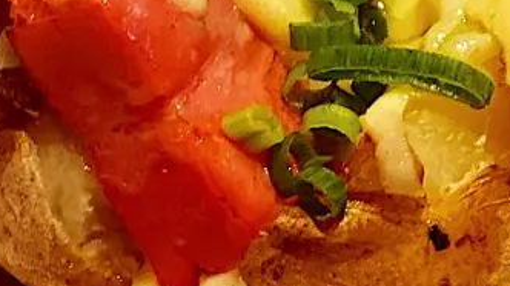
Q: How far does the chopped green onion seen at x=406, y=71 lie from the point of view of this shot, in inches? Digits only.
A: 10.9
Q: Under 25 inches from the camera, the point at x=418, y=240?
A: Yes.
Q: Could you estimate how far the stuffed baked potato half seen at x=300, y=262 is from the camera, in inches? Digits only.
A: 11.0
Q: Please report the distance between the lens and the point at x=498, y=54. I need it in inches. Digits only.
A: 11.1
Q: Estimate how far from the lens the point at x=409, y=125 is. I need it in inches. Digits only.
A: 11.1
